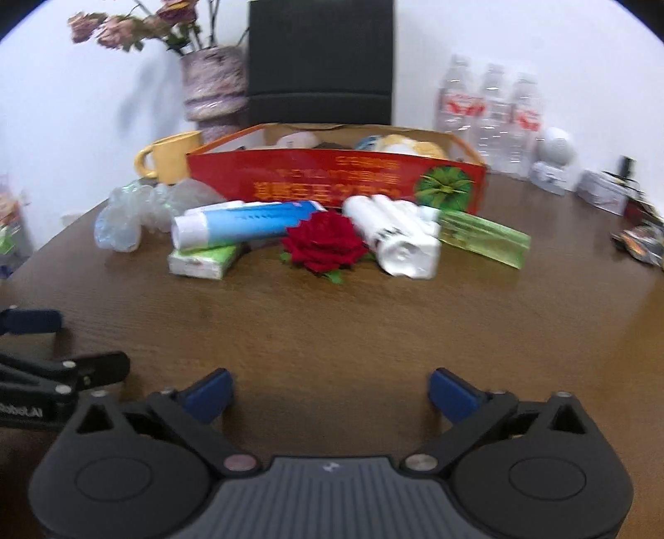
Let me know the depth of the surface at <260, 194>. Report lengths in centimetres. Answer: The camera sees the surface at <260, 194> at a depth of 31.4 cm.
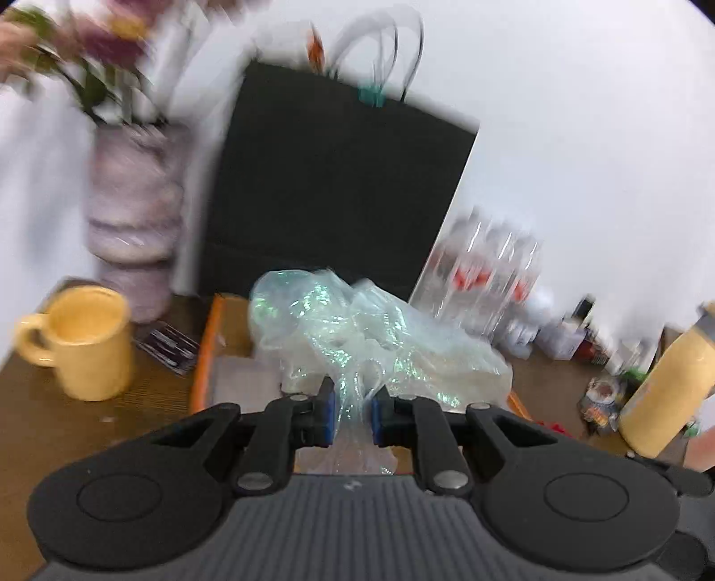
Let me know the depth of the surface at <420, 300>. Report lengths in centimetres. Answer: The camera sees the surface at <420, 300> at a depth of 55.8 cm.
